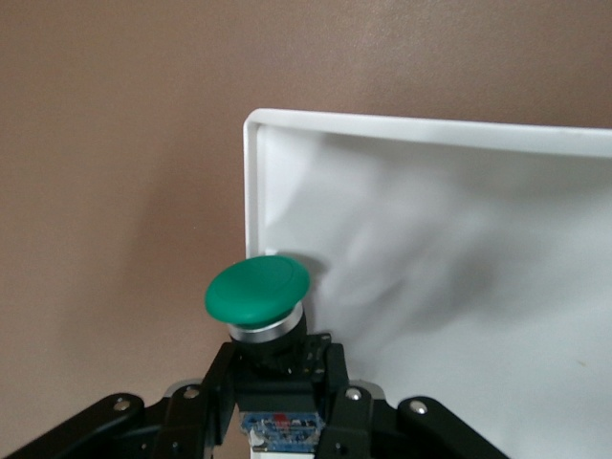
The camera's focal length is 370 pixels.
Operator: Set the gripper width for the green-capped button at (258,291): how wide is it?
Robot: Maybe 3.7 cm.
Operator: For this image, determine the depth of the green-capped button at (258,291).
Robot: Looks like 13.0 cm.
